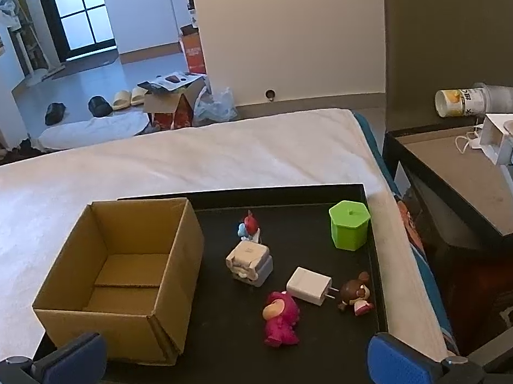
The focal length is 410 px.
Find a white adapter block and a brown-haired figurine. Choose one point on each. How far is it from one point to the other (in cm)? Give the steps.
White adapter block: pixel (311, 287), depth ≈ 46.8 cm
Brown-haired figurine: pixel (356, 292), depth ≈ 43.9 cm
Gap across the image ≈ 4.7 cm
Depth gap = 46.8 − 43.9 = 2.9 cm
Total distance = √(gap across the image² + depth gap²) = √(4.7² + 2.9²) = 5.5 cm
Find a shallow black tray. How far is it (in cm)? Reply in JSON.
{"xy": [225, 366], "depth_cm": 42.7}
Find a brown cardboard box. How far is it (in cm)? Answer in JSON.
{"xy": [122, 277], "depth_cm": 53.5}
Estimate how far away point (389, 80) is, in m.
0.78
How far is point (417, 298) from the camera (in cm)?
44.2
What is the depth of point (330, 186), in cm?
58.6
